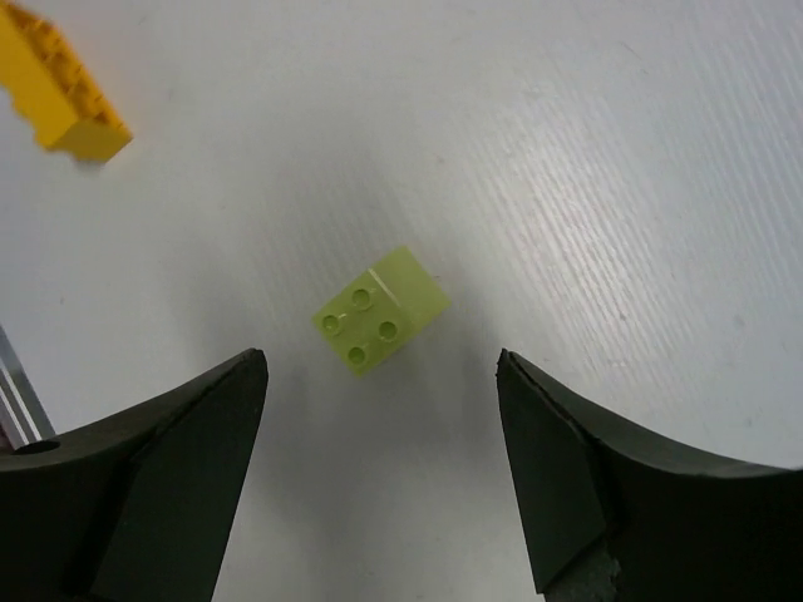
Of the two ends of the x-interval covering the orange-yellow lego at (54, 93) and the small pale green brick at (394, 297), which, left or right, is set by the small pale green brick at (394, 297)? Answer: right
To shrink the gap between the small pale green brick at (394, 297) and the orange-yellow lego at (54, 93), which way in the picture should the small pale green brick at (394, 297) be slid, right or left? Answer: left
